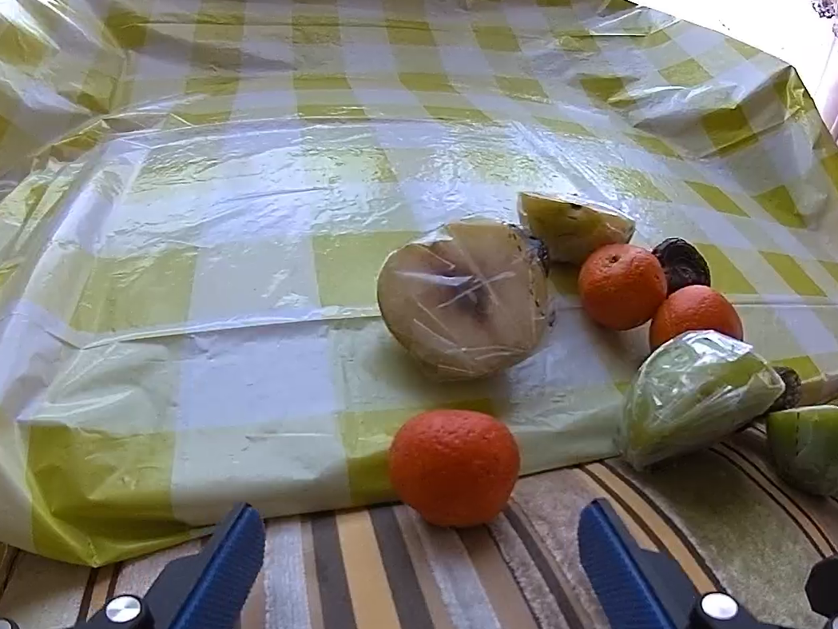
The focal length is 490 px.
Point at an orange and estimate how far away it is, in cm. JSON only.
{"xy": [454, 463], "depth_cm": 12.9}
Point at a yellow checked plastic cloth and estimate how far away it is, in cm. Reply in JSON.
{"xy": [138, 193], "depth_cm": 24.8}
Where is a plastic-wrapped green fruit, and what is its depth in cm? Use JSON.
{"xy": [826, 449], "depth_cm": 13.5}
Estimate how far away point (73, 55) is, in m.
0.309
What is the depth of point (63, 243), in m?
0.191
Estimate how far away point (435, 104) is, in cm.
40.8
